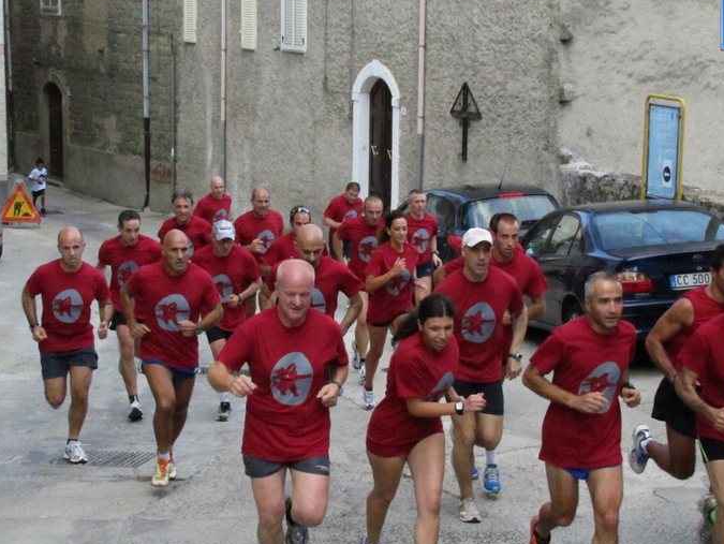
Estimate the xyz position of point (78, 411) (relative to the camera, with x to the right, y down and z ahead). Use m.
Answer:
(-2.04, 1.00, 8.62)

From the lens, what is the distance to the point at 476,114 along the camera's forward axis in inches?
724

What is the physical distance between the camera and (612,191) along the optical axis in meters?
16.0

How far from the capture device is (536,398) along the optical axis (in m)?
10.7

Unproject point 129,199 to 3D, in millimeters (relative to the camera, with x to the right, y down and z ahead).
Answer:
(-5954, -1866, 30720)

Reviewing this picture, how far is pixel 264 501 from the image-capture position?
5.81 m

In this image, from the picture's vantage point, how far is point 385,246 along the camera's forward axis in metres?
10.2

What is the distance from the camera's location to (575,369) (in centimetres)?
579

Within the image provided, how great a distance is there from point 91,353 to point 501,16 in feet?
35.5

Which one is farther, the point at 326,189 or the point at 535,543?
the point at 326,189

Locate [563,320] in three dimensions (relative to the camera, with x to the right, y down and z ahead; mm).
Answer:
(2017, 483, 12081)

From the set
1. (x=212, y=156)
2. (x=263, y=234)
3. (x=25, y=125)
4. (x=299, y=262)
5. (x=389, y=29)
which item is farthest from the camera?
(x=25, y=125)

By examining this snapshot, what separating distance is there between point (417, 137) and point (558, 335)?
1427cm

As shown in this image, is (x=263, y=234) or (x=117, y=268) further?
(x=263, y=234)

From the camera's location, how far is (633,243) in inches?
455

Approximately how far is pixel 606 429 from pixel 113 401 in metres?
6.09

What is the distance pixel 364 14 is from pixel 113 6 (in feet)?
37.9

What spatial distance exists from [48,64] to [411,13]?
18.0m

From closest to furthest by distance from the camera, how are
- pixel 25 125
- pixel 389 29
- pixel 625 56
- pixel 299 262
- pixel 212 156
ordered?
pixel 299 262 < pixel 625 56 < pixel 389 29 < pixel 212 156 < pixel 25 125

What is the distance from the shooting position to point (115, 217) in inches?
1132

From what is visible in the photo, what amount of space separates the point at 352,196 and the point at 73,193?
20.6 metres

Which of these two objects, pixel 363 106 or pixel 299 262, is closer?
pixel 299 262

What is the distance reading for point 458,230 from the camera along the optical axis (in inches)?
568
